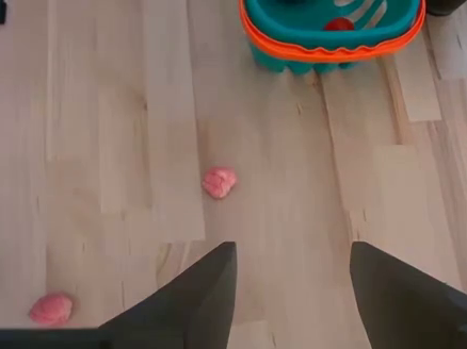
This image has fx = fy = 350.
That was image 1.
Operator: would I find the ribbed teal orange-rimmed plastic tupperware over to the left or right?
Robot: Right
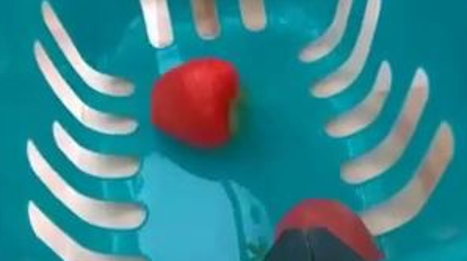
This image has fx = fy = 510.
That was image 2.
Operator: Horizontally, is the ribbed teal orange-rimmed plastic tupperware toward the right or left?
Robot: Left
